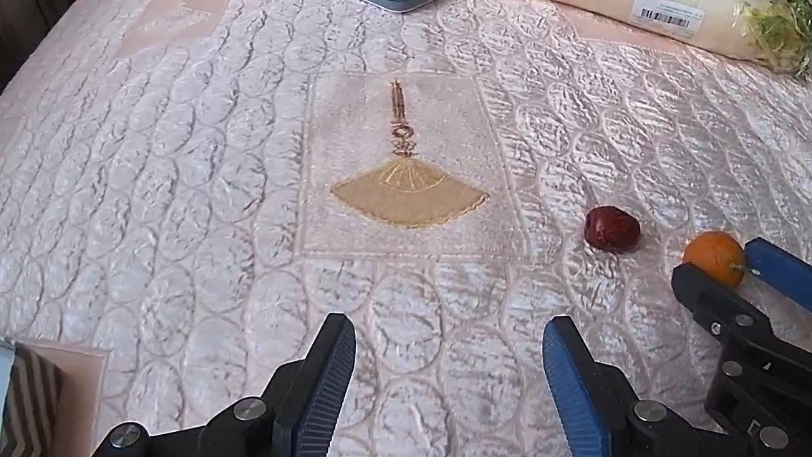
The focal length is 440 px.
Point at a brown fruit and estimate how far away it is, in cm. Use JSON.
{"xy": [609, 230], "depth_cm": 19.3}
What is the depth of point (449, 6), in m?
0.320
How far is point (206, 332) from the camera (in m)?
0.166
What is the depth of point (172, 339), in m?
0.162
